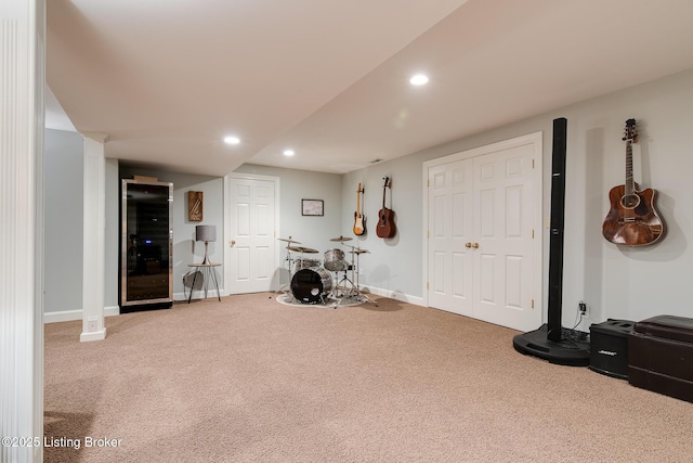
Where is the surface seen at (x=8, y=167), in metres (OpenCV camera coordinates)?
(-1.19, -0.22, 1.21)

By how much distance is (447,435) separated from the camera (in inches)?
72.3

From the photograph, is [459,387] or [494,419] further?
[459,387]

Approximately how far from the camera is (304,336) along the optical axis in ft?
11.8

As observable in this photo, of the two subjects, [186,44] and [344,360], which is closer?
[186,44]

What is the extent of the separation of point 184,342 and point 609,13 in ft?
13.6

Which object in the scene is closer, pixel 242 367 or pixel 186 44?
pixel 186 44

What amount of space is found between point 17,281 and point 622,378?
3.62 m

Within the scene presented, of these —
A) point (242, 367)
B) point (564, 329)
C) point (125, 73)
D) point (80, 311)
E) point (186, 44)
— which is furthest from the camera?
point (80, 311)

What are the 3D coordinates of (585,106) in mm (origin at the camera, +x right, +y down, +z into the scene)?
(2274, -1186, 3268)

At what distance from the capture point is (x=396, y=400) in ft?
7.29

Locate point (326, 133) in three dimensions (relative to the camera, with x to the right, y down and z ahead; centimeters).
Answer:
(-25, -122, 431)

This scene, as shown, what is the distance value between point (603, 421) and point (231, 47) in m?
2.97

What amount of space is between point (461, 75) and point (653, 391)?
2.66m

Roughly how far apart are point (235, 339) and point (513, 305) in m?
3.06

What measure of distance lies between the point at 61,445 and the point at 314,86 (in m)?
2.48

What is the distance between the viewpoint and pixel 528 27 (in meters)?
2.08

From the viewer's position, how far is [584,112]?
327cm

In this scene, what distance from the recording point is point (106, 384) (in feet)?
8.07

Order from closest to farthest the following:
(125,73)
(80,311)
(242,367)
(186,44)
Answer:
(186,44)
(125,73)
(242,367)
(80,311)

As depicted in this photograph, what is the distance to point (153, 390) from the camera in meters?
2.35

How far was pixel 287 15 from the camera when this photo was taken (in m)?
1.56

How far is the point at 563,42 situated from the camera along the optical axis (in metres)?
2.26
